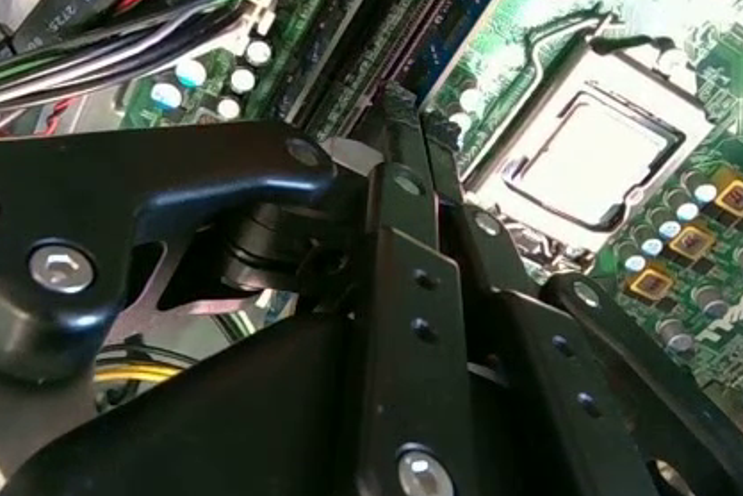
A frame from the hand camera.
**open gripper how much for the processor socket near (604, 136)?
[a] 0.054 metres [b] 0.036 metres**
[a]

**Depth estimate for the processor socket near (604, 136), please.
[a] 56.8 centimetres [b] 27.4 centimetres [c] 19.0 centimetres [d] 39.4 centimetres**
[c]

